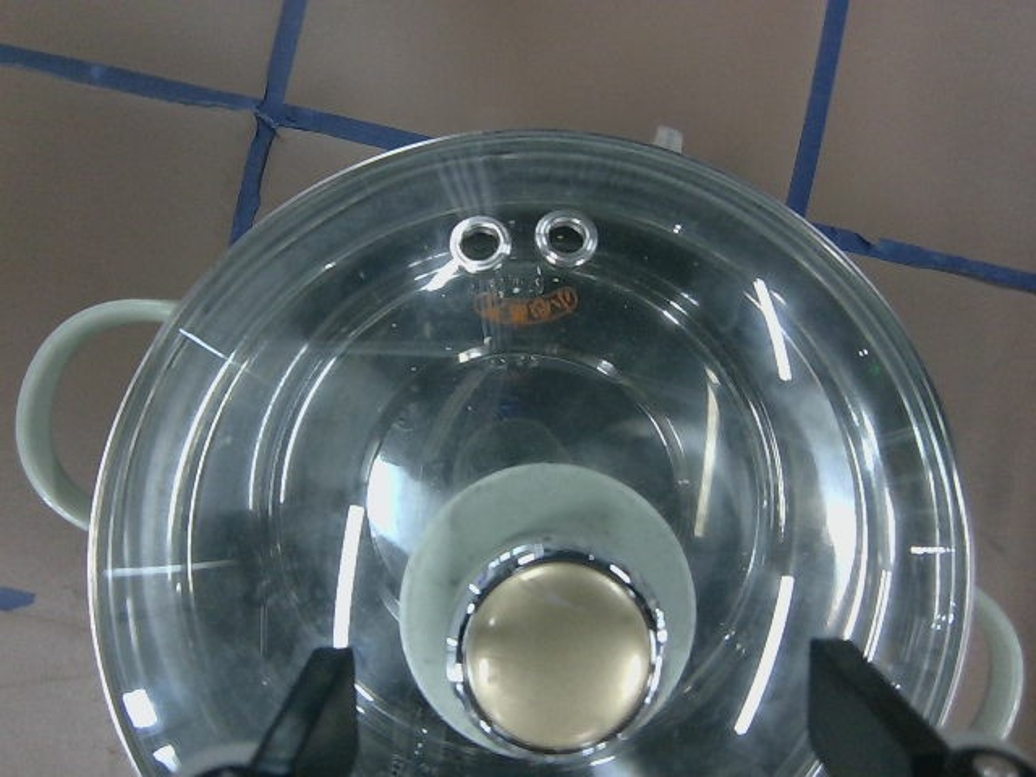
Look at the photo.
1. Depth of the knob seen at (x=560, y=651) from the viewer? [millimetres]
144 millimetres.
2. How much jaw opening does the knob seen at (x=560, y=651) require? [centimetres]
3.7 centimetres.
